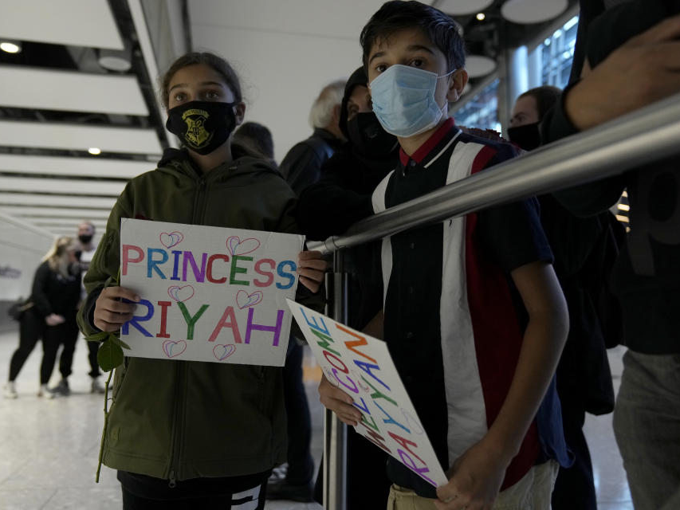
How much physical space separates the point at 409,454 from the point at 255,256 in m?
0.52

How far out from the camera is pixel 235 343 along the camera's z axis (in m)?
1.13

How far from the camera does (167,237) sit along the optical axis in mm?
1098

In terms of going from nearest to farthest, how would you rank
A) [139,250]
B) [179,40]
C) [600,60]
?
[600,60] → [139,250] → [179,40]

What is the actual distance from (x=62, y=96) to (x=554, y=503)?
7.83 m

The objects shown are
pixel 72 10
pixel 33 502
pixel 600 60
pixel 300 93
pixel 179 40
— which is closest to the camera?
pixel 600 60

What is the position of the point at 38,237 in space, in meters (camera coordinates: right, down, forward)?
(-11.21, -0.64, 21.37)

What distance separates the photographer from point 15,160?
35.6ft

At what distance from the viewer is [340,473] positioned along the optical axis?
109 centimetres

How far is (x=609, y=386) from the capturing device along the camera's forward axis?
151 centimetres

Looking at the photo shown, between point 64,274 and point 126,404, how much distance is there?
531cm

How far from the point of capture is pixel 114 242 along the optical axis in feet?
4.05

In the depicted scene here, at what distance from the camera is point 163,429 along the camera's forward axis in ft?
3.84

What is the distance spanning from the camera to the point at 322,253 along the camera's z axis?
1257 mm

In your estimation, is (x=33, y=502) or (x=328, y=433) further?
(x=33, y=502)

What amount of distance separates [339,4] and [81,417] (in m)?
4.24

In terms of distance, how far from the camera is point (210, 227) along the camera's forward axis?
1095 millimetres

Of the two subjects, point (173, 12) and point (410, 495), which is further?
point (173, 12)

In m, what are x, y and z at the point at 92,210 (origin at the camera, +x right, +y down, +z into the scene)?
(-7.06, -1.26, 16.42)

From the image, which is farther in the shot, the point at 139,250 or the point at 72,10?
the point at 72,10

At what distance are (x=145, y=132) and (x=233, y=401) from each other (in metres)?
8.77

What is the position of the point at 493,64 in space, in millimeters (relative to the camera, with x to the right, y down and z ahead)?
(1461, -1815, 5533)

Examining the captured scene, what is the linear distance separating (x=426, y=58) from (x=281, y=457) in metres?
0.87
